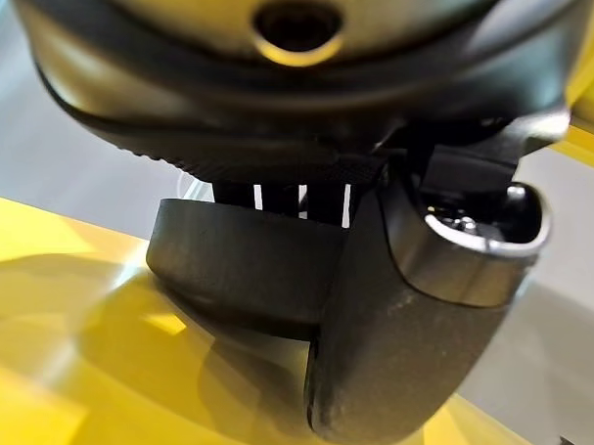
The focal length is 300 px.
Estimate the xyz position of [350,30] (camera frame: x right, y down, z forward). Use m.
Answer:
(0.008, -0.030, 0.047)

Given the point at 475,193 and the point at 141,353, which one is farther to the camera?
the point at 141,353

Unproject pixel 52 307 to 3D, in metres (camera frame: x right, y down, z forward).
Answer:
(-0.075, 0.026, 0.092)

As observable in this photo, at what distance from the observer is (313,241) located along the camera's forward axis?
8.8 cm

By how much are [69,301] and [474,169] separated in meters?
0.119

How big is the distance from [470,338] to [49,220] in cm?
16.8

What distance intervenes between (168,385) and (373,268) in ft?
0.221

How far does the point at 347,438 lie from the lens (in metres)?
0.079

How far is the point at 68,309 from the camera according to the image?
3.65 inches

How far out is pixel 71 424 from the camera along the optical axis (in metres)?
0.065

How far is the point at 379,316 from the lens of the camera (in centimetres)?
6.3

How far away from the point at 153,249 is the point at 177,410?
0.188 ft

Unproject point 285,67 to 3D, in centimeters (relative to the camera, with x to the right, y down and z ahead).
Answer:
(-0.2, -2.6, 5.3)

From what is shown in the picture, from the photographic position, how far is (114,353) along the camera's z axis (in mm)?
85

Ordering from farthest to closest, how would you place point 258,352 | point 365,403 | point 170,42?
point 258,352
point 365,403
point 170,42

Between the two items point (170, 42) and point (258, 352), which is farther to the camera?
point (258, 352)

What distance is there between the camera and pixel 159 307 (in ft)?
0.338

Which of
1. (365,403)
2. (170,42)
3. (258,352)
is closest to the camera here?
(170,42)

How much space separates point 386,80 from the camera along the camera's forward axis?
0.169 ft

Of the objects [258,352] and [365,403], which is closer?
[365,403]

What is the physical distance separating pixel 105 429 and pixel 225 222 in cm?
6.0

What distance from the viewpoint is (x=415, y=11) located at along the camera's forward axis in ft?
0.149
